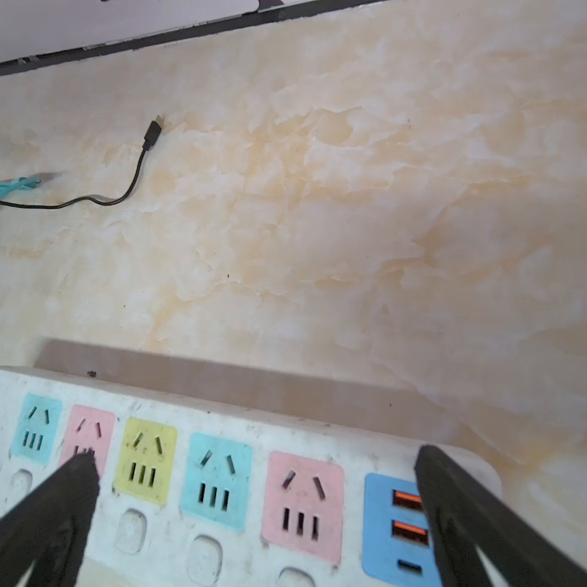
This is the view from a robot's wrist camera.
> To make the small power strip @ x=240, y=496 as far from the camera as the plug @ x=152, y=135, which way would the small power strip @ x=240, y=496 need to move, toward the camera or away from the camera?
away from the camera
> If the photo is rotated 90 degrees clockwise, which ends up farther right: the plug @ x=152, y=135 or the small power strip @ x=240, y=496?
the plug
